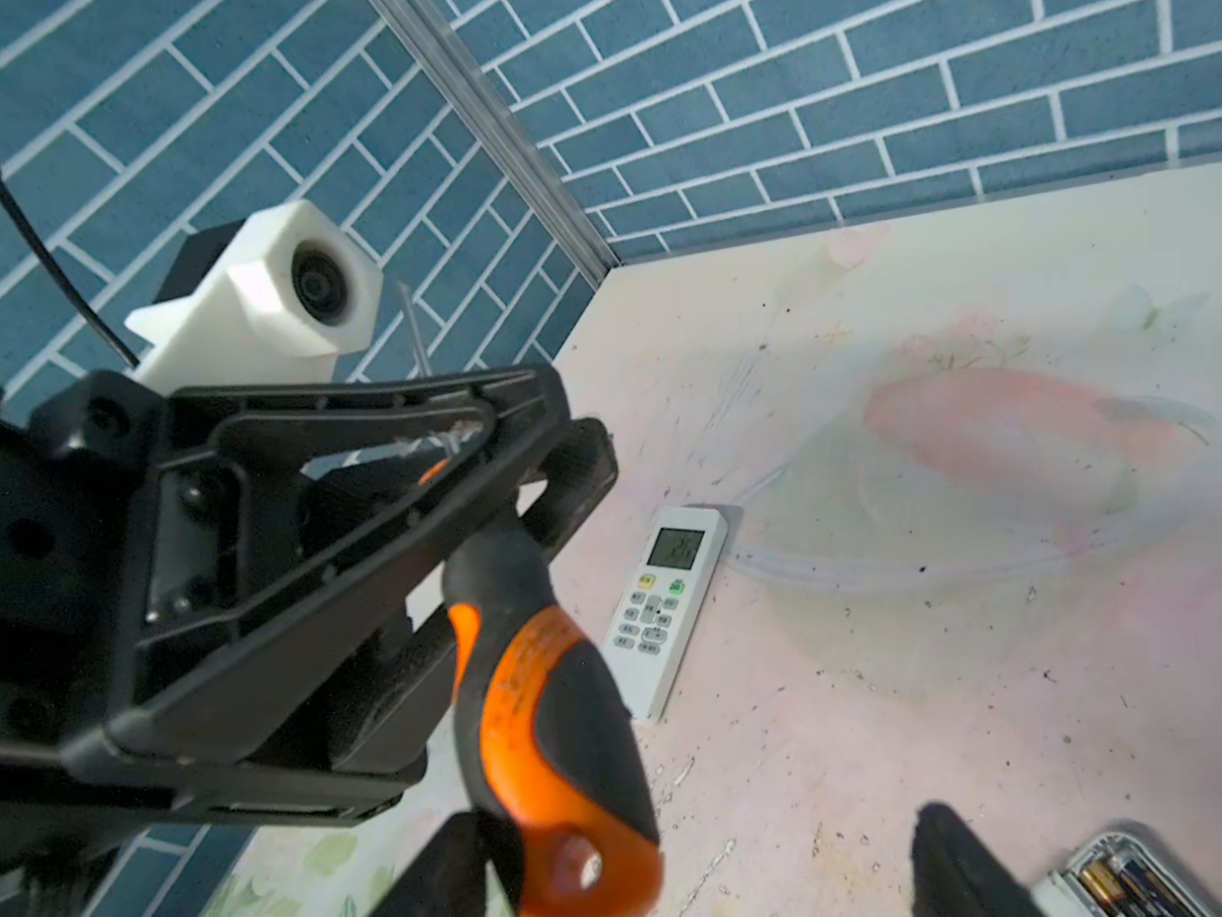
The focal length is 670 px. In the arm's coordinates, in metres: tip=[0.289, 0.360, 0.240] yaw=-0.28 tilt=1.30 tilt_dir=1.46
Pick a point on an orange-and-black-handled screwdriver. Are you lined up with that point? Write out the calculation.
Orange-and-black-handled screwdriver: pixel (547, 722)
Going straight down, the gripper lands at: (683, 844)
Offset right in the image: about -0.009 m
Offset up in the image: about 0.011 m
Image right, in the arm's axes = (cos(yaw), sin(yaw)) = (cos(-0.28), sin(-0.28)) = (0.961, -0.276)
Image up, in the arm's axes = (-sin(yaw), cos(yaw)) = (0.276, 0.961)
Move = offset right * image right + offset up * image up = -0.009 * (0.961, -0.276) + 0.011 * (0.276, 0.961) = (-0.006, 0.013) m
Target = tip + move = (0.289, 0.360) + (-0.006, 0.013) = (0.283, 0.373) m
Length of the move = sqrt((-0.006)^2 + 0.013^2) = 0.014 m
Lined up (within 0.02 m)? 0.014 < 0.02, so yes
